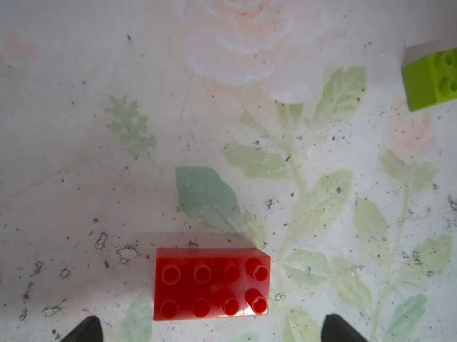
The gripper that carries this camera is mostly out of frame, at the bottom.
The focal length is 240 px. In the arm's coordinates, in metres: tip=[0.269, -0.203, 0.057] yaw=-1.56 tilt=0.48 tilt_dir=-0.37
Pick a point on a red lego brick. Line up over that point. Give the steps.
Red lego brick: pixel (209, 283)
Where the gripper would land: (204, 294)
Gap right in the image ≈ 0.003 m
Gap up in the image ≈ 0.005 m
Image right, in the arm's axes = (cos(yaw), sin(yaw)) = (cos(-1.56), sin(-1.56)) = (0.011, -1.000)
Image up, in the arm's axes = (-sin(yaw), cos(yaw)) = (1.000, 0.011)
Move = gap right · image right + gap up · image up = 0.003 · (0.011, -1.000) + 0.005 · (1.000, 0.011) = (0.005, -0.003) m
Target = tip + move = (0.269, -0.203) + (0.005, -0.003) = (0.274, -0.206) m
Distance to move = √(0.005² + (-0.003)²) = 0.006 m
Lined up to begin with (within 0.02 m)? 0.006 < 0.02, so yes
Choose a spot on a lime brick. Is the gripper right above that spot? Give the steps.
Lime brick: pixel (438, 81)
Where the gripper would land: (204, 294)
Gap right in the image ≈ 0.160 m
Gap up in the image ≈ 0.120 m
Image right, in the arm's axes = (cos(yaw), sin(yaw)) = (cos(-1.56), sin(-1.56)) = (0.011, -1.000)
Image up, in the arm's axes = (-sin(yaw), cos(yaw)) = (1.000, 0.011)
Move = gap right · image right + gap up · image up = 0.160 · (0.011, -1.000) + 0.120 · (1.000, 0.011) = (0.122, -0.159) m
Target = tip + move = (0.269, -0.203) + (0.122, -0.159) = (0.391, -0.362) m
Distance to move = √(0.122² + (-0.159)²) = 0.200 m
Lined up (within 0.02 m)? 0.200 ≥ 0.02, so no
